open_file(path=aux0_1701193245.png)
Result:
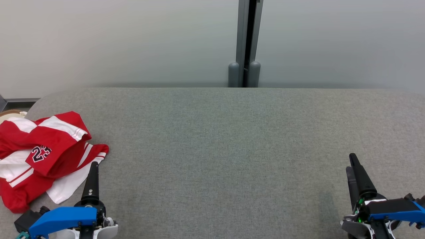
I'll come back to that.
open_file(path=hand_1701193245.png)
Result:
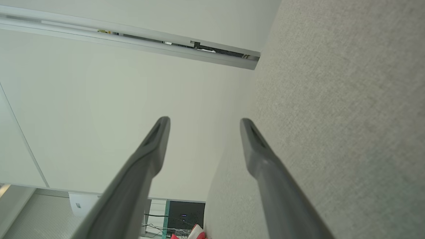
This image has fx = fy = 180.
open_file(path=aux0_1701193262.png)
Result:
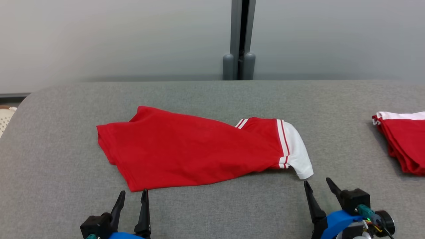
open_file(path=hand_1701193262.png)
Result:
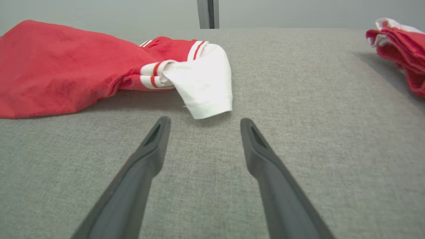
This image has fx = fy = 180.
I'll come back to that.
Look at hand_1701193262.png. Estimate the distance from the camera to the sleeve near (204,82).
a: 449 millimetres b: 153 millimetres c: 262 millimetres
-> b
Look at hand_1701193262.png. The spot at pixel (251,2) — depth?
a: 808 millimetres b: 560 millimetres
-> b
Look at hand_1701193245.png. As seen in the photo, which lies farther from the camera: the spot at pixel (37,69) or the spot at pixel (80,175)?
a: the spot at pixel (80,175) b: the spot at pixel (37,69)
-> a
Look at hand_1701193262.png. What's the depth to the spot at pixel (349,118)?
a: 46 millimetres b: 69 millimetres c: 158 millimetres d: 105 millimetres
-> c
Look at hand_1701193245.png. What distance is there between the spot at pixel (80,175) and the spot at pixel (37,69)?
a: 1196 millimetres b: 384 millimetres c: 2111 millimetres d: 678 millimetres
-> d
